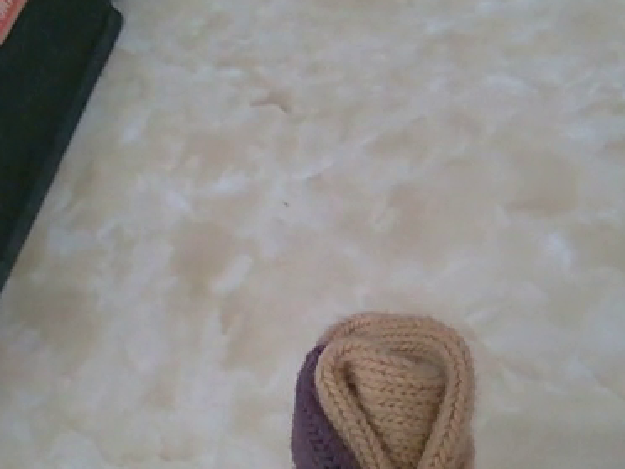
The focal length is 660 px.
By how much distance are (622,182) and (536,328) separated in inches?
2.87

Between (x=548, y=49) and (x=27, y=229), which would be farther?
(x=27, y=229)

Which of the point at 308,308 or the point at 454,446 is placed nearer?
the point at 454,446

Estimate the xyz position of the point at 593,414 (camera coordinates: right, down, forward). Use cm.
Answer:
(10.5, 6.7, 23.4)

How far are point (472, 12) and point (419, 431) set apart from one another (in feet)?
0.993

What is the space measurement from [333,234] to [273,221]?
3.7 centimetres

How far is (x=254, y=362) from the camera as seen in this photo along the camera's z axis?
0.308 m

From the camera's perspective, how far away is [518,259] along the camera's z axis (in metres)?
0.274

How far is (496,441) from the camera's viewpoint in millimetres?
245

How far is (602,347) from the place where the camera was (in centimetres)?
24.3

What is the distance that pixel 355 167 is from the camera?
1.095ft

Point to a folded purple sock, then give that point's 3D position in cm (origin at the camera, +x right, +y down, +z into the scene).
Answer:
[390,409], at (1.1, 2.4, 9.0)

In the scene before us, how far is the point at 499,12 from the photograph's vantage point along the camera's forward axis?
0.338m

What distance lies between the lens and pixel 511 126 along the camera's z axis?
0.305 metres

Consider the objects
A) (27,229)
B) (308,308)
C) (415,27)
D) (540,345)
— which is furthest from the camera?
(27,229)

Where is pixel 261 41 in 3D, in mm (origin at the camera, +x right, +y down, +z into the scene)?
(-30, -115, 408)

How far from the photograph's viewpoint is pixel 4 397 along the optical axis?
0.366m

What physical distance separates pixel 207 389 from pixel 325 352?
9.10 inches
